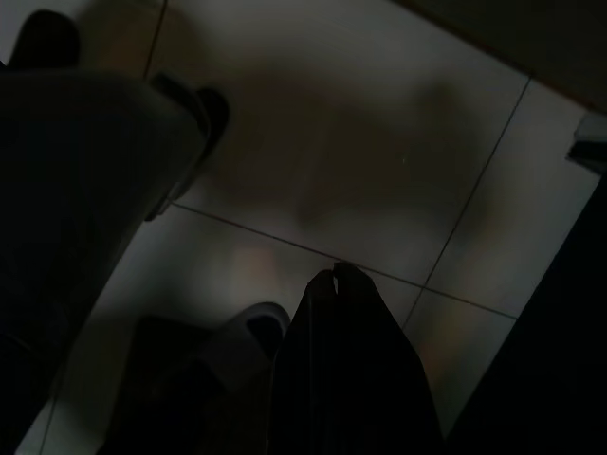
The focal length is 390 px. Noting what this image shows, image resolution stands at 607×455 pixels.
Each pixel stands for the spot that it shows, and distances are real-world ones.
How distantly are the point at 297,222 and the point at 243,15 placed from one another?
30.1 centimetres

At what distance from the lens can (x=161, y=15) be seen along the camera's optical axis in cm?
49.0

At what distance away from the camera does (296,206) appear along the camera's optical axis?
59.1 cm

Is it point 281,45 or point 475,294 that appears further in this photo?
point 475,294

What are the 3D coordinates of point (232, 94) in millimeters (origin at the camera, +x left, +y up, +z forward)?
(102, 178, 529)

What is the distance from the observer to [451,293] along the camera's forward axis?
685 millimetres

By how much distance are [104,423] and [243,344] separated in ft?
0.97

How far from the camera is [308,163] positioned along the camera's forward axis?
1.886ft

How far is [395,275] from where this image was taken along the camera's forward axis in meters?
0.66

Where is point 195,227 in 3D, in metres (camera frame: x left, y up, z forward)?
(0.168, -0.009, 0.576)

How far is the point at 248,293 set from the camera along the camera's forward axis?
62.2 centimetres

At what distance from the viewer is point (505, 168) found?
0.63 m

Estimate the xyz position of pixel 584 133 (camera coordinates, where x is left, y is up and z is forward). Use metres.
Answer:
(-0.454, 0.143, 0.613)

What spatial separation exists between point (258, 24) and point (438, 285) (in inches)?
20.31

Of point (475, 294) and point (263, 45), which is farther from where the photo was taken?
point (475, 294)

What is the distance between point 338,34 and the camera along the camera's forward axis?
0.53 metres

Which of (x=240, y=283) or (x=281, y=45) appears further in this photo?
(x=240, y=283)

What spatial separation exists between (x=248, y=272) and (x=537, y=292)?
53.5 centimetres

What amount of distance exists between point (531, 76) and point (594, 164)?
18.4 centimetres

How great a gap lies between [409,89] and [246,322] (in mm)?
445

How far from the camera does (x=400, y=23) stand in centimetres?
53.1
